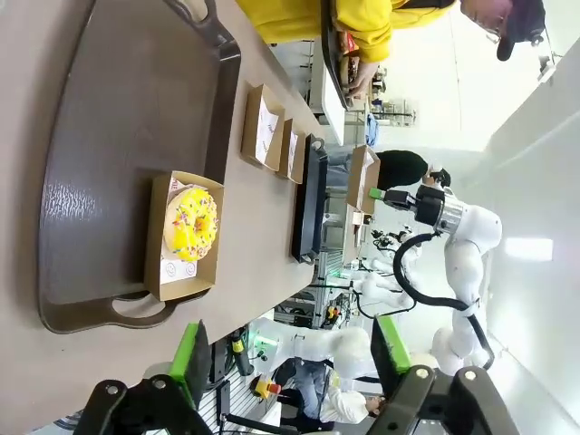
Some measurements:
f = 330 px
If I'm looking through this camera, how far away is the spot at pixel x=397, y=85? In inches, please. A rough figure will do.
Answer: 181 in
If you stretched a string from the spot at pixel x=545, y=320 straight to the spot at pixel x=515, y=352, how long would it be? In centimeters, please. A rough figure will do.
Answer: 65 cm
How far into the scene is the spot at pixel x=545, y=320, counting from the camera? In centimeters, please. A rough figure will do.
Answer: 220 cm
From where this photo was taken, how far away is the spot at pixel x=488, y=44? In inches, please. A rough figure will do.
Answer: 154 in
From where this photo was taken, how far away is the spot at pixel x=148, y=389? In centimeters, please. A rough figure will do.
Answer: 9 cm
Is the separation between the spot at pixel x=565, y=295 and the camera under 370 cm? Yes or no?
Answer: yes
